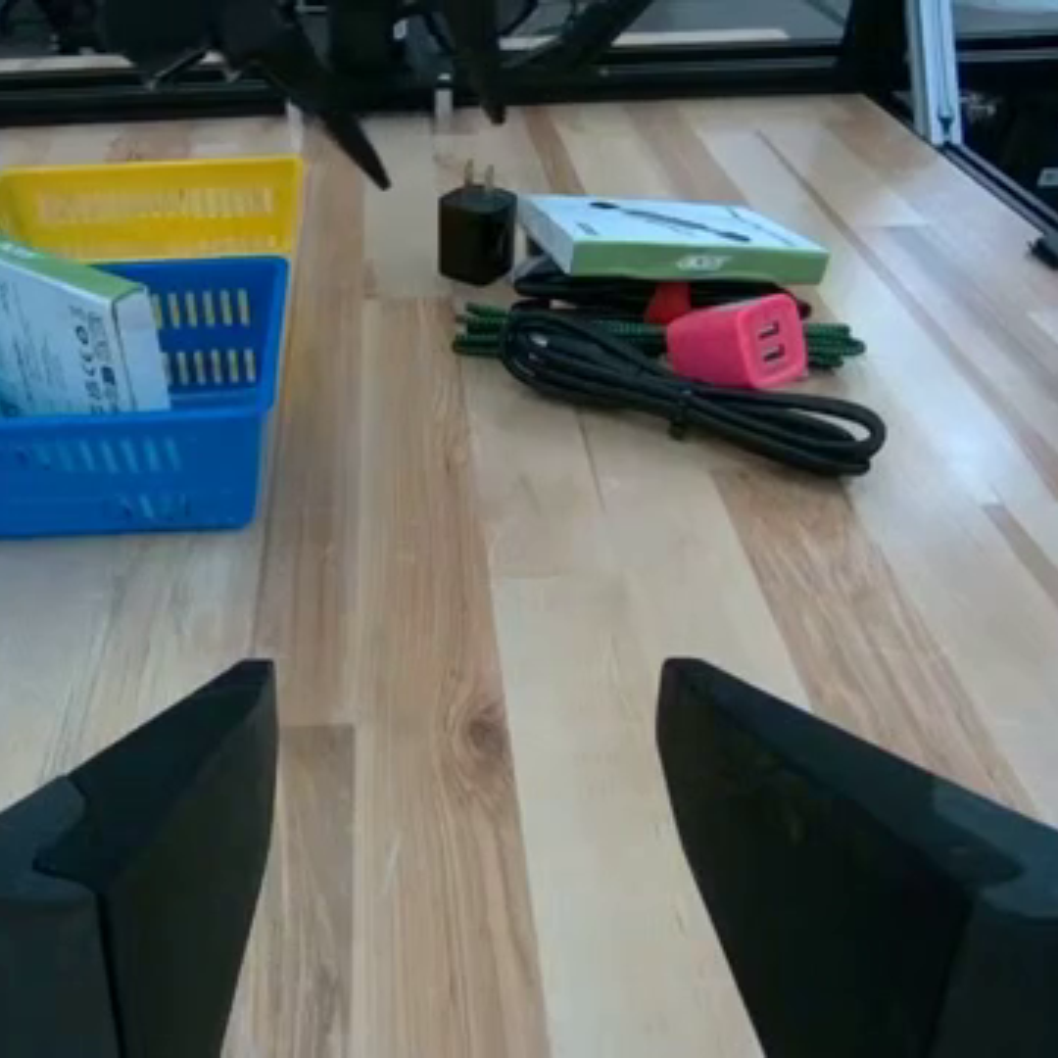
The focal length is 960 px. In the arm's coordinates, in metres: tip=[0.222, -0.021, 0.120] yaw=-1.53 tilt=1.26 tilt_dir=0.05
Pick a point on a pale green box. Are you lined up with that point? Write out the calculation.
Pale green box: pixel (33, 318)
Where the gripper would land, going straight down: below the picture
Gap right in the picture: about -0.133 m
Gap up in the picture: about 0.221 m
Picture right, in the arm's axes = (cos(yaw), sin(yaw)) = (cos(-1.53), sin(-1.53)) = (0.041, -0.999)
Picture up, in the arm's axes = (-sin(yaw), cos(yaw)) = (0.999, 0.041)
Move = gap right * picture right + gap up * picture up = -0.133 * (0.041, -0.999) + 0.221 * (0.999, 0.041) = (0.215, 0.142) m
Goal = tip + move = (0.222, -0.021) + (0.215, 0.142) = (0.437, 0.121) m
Length of the move = sqrt(0.215^2 + 0.142^2) = 0.258 m
Lined up (within 0.02 m)? 0.258 >= 0.02, so no
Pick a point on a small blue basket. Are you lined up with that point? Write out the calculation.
Small blue basket: pixel (63, 439)
Where the gripper would land, going straight down: below the picture
Gap right in the picture: about -0.118 m
Gap up in the picture: about 0.183 m
Picture right, in the arm's axes = (cos(yaw), sin(yaw)) = (cos(-1.53), sin(-1.53)) = (0.041, -0.999)
Picture up, in the arm's axes = (-sin(yaw), cos(yaw)) = (0.999, 0.041)
Move = gap right * picture right + gap up * picture up = -0.118 * (0.041, -0.999) + 0.183 * (0.999, 0.041) = (0.178, 0.125) m
Goal = tip + move = (0.222, -0.021) + (0.178, 0.125) = (0.400, 0.104) m
Length of the move = sqrt(0.178^2 + 0.125^2) = 0.218 m
Lined up (within 0.02 m)? 0.218 >= 0.02, so no
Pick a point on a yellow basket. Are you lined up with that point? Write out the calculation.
Yellow basket: pixel (136, 201)
Where the gripper would land, going straight down: below the picture
Gap right in the picture: about -0.142 m
Gap up in the picture: about 0.401 m
Picture right, in the arm's axes = (cos(yaw), sin(yaw)) = (cos(-1.53), sin(-1.53)) = (0.041, -0.999)
Picture up, in the arm's axes = (-sin(yaw), cos(yaw)) = (0.999, 0.041)
Move = gap right * picture right + gap up * picture up = -0.142 * (0.041, -0.999) + 0.401 * (0.999, 0.041) = (0.395, 0.158) m
Goal = tip + move = (0.222, -0.021) + (0.395, 0.158) = (0.617, 0.137) m
Length of the move = sqrt(0.395^2 + 0.158^2) = 0.425 m
Lined up (within 0.02 m)? 0.425 >= 0.02, so no
